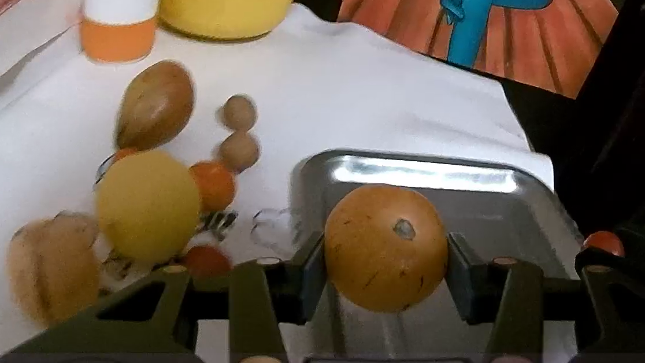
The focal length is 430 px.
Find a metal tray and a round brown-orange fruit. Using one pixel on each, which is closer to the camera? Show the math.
Metal tray: pixel (440, 172), depth ~ 33.9 cm
Round brown-orange fruit: pixel (385, 247), depth ~ 13.1 cm
Comparison: 13.1 < 33.9
Closer: round brown-orange fruit
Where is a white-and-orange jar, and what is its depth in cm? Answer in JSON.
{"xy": [119, 7], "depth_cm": 31.4}
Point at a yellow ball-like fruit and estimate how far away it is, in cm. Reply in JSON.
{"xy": [148, 207], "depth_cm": 17.6}
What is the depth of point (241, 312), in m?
0.08
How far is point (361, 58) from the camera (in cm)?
52.5
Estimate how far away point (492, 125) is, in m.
0.48
